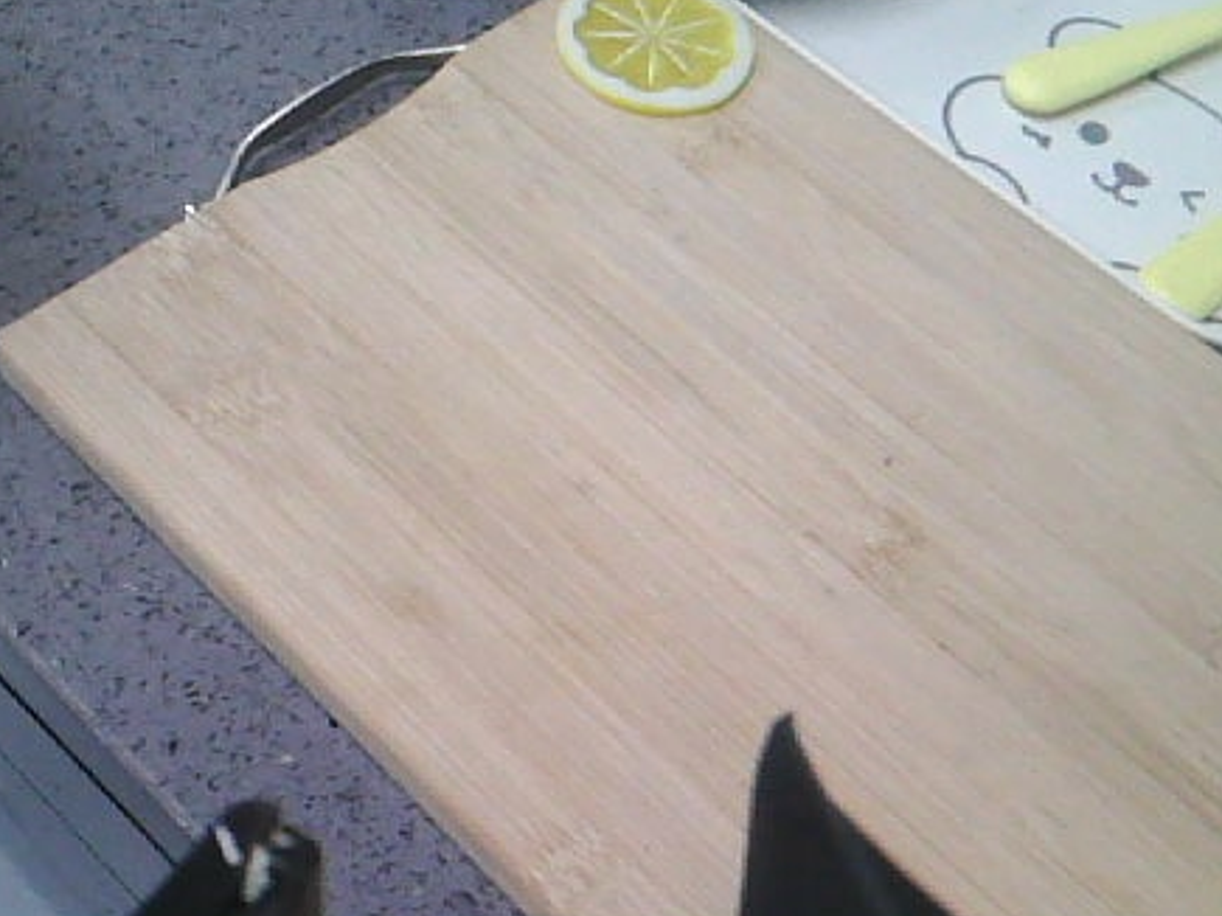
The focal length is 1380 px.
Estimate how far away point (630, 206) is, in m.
0.38
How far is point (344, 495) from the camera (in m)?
0.33
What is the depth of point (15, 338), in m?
0.34
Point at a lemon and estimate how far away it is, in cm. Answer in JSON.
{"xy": [653, 40], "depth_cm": 40.8}
